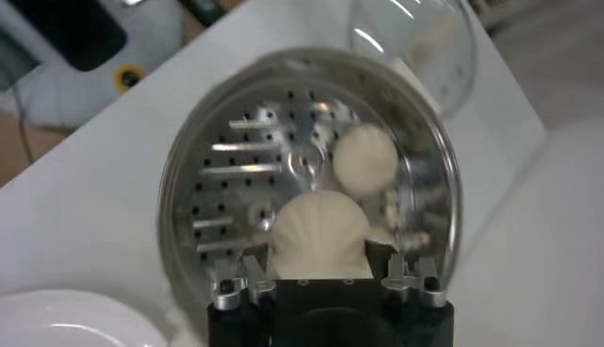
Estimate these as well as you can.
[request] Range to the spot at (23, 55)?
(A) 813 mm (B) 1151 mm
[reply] (A) 813 mm
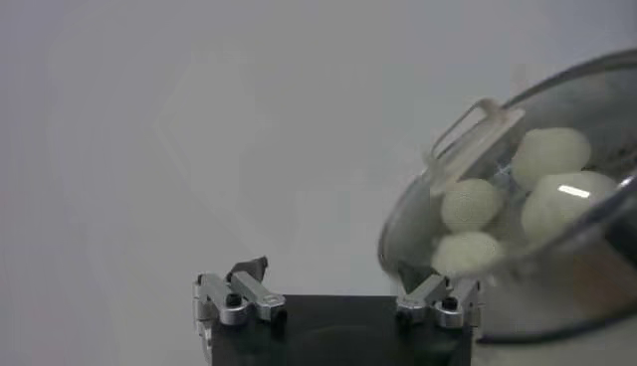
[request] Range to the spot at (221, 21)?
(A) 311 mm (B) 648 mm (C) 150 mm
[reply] (B) 648 mm
